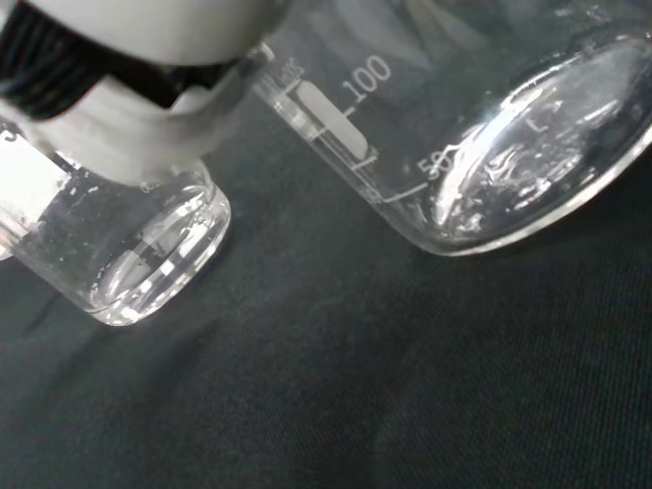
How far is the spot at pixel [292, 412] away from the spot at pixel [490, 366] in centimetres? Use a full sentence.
distance from the spot at pixel [292, 412] to the spot at pixel [490, 366] is roughly 4.3 centimetres
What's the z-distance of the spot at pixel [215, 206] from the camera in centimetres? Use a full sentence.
The spot at pixel [215, 206] is at a depth of 22.6 centimetres.
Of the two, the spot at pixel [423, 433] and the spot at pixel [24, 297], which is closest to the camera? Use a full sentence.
Of the spot at pixel [24, 297] and the spot at pixel [423, 433], the one nearer the lens is the spot at pixel [423, 433].
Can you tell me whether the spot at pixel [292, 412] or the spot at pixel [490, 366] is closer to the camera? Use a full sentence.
Of the two, the spot at pixel [292, 412] and the spot at pixel [490, 366], the one nearest the camera is the spot at pixel [490, 366].
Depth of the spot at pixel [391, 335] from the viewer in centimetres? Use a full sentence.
The distance between the lens and the spot at pixel [391, 335] is 12.1 centimetres.
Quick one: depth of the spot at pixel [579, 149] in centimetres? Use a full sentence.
The spot at pixel [579, 149] has a depth from the camera of 11.3 centimetres.
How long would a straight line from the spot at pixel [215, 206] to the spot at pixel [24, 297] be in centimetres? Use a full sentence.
A straight line from the spot at pixel [215, 206] to the spot at pixel [24, 297] would be 17.8 centimetres long.
